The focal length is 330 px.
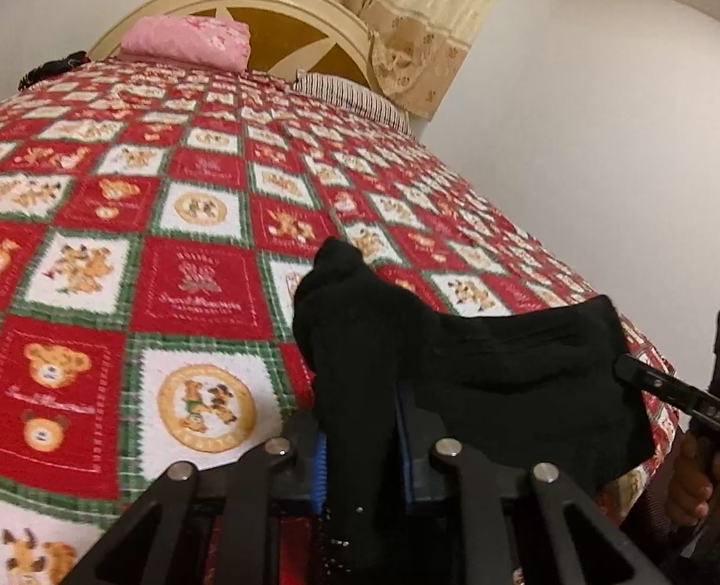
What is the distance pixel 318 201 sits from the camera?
1.172 feet

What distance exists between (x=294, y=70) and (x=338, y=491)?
1.65 meters

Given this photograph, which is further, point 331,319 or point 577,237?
point 577,237

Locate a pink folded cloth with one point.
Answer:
[188, 41]

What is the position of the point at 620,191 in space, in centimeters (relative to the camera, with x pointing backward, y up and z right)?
(-112.9, 50.5, 125.1)

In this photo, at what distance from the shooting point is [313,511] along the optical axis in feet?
0.21

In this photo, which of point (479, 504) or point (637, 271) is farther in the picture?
point (637, 271)

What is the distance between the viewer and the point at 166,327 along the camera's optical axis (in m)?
0.15

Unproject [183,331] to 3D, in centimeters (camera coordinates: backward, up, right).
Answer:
(-15.9, -2.1, -9.8)

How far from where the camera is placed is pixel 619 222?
1.15 m

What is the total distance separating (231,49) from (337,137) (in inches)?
29.26

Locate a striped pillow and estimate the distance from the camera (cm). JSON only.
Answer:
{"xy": [352, 96], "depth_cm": 123.1}

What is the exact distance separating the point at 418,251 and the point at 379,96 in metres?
1.35

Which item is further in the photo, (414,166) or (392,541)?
(414,166)

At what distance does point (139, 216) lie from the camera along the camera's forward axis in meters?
0.21

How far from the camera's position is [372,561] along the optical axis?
0.08 m

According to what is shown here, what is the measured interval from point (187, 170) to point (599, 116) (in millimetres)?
1840

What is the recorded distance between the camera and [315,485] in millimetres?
69

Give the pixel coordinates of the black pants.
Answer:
[505, 365]

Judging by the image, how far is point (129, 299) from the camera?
6.12 inches
